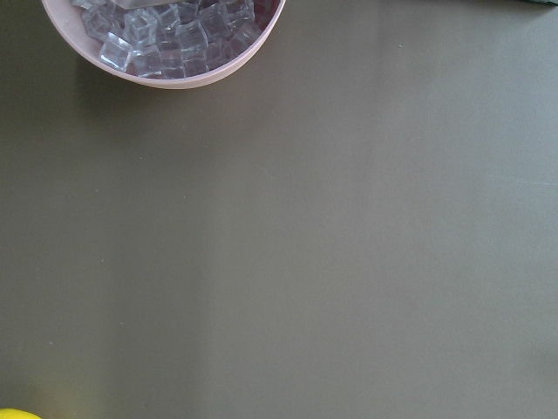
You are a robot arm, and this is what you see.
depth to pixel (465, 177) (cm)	41.7
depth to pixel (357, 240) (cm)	41.1
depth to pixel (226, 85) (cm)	40.9
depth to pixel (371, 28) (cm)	41.6
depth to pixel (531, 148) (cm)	42.0
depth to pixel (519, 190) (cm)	41.9
